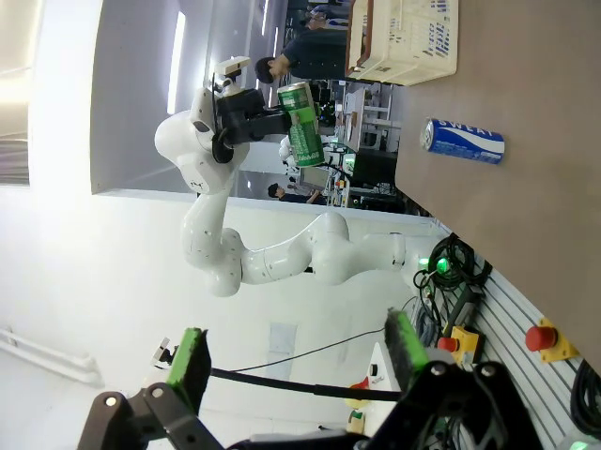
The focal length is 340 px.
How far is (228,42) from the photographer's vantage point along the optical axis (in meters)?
3.713

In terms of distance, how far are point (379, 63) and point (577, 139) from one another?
1.575 ft

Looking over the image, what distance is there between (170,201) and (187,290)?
57.9 cm

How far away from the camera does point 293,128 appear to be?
51.3 cm

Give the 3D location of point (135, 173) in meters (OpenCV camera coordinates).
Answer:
(-1.289, -0.449, 2.394)

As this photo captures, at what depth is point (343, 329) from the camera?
216.0cm

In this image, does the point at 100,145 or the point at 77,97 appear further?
the point at 100,145

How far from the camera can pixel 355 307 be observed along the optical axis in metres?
2.104

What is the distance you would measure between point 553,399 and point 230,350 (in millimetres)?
2101

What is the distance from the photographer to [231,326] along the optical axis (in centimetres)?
213.3

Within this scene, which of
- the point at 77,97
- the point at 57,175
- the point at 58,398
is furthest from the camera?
the point at 58,398

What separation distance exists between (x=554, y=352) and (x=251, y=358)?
6.970 ft

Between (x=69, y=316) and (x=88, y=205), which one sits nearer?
(x=88, y=205)

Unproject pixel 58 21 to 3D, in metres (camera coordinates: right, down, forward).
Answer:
(-1.583, -1.379, 1.461)

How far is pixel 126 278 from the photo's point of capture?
2.016 m

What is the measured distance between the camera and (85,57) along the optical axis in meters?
1.573

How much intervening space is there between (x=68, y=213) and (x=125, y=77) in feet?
3.377

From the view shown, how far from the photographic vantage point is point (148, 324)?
212.9 cm

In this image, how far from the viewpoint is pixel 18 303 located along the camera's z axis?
2.111 meters

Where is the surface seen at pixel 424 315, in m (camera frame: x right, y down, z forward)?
(0.404, 0.274, 1.016)

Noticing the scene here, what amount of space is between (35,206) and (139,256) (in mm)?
931

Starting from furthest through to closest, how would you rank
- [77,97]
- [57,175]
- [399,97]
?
[399,97]
[57,175]
[77,97]
